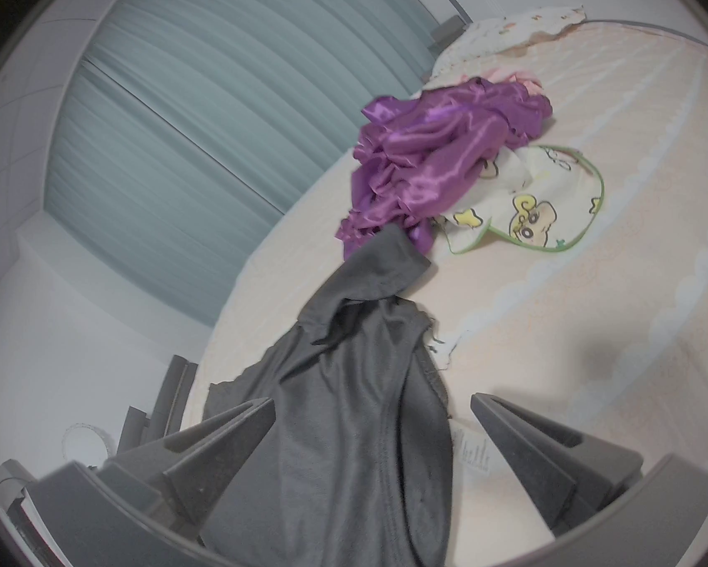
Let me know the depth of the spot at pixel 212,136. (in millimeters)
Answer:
About 1129 millimeters from the camera.
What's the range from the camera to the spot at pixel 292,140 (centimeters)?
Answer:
Its depth is about 124.2 centimeters.
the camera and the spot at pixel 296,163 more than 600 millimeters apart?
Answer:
Yep
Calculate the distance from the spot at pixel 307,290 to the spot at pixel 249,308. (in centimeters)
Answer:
approx 32.9 centimeters
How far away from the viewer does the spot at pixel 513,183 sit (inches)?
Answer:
The depth is 4.9 inches.
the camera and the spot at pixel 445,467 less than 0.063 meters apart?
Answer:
Nope
